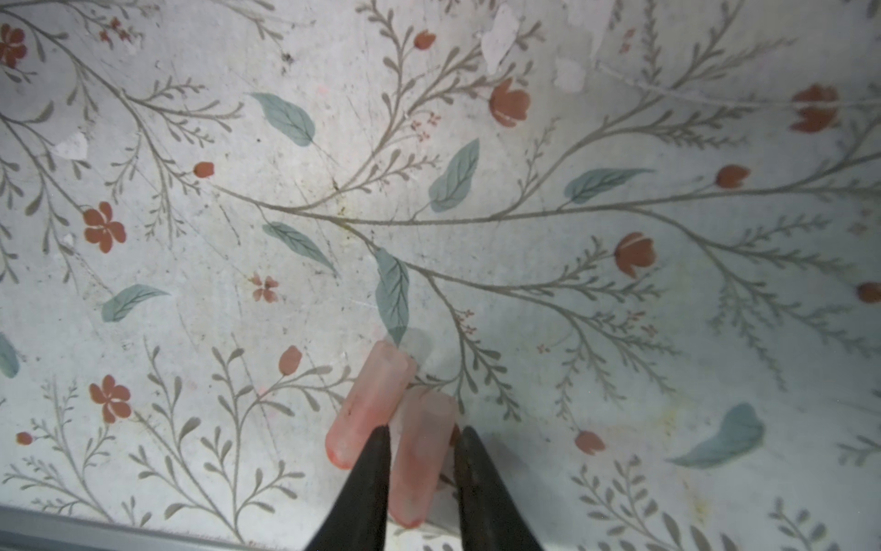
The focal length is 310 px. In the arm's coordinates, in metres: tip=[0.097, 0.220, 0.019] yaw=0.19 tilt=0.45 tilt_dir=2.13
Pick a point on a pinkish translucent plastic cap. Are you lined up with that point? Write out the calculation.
Pinkish translucent plastic cap: pixel (418, 467)
Where the gripper would land: (423, 436)
Gap right in the image ≈ -0.001 m
Gap up in the image ≈ -0.009 m
Image right, in the arm's axes = (cos(yaw), sin(yaw)) = (cos(0.19), sin(0.19)) = (0.982, 0.189)
Image up, in the arm's axes = (-sin(yaw), cos(yaw)) = (-0.189, 0.982)
Move = gap right × image right + gap up × image up = -0.001 × (0.982, 0.189) + (-0.009) × (-0.189, 0.982) = (0.001, -0.009) m
New position = tip + move = (0.097, 0.220) + (0.001, -0.009) = (0.098, 0.211) m
Distance to move = √(0.001² + (-0.009)²) = 0.009 m
Lined up (within 0.02 m)? 0.009 < 0.02, so yes
